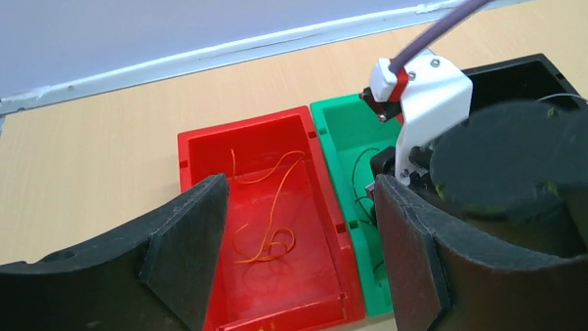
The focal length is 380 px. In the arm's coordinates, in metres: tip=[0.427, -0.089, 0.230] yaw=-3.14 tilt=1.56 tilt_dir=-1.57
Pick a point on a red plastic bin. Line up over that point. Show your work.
Red plastic bin: at (264, 303)
Spot straight below the gripper: (320, 303)
Error right in the image ≈ -0.050 m
Error up in the image ≈ 0.011 m
Image right, in the arm's axes = (cos(yaw), sin(yaw)) = (cos(-3.14), sin(-3.14)) = (-1.000, -0.002)
Image up, in the arm's axes = (-sin(yaw), cos(yaw)) = (0.002, -1.000)
Move = error right × image right + error up × image up = -0.050 × (-1.000, -0.002) + 0.011 × (0.002, -1.000) = (0.050, -0.011) m
Target = tip + move = (0.427, -0.089) + (0.050, -0.011) = (0.477, -0.100) m
Length of the move = √(0.050² + (-0.011)²) = 0.051 m
Lined up already (within 0.02 m)? 0.051 ≥ 0.02, so no
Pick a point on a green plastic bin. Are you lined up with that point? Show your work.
Green plastic bin: at (350, 130)
Spot straight below the gripper: (320, 303)
Error right in the image ≈ 0.031 m
Error up in the image ≈ 0.165 m
Image right, in the arm's axes = (cos(yaw), sin(yaw)) = (cos(-3.14), sin(-3.14)) = (-1.000, -0.002)
Image up, in the arm's axes = (-sin(yaw), cos(yaw)) = (0.002, -1.000)
Move = error right × image right + error up × image up = 0.031 × (-1.000, -0.002) + 0.165 × (0.002, -1.000) = (-0.031, -0.165) m
Target = tip + move = (0.427, -0.089) + (-0.031, -0.165) = (0.396, -0.254) m
Length of the move = √((-0.031)² + (-0.165)²) = 0.168 m
Lined up (within 0.02 m)? 0.168 ≥ 0.02, so no
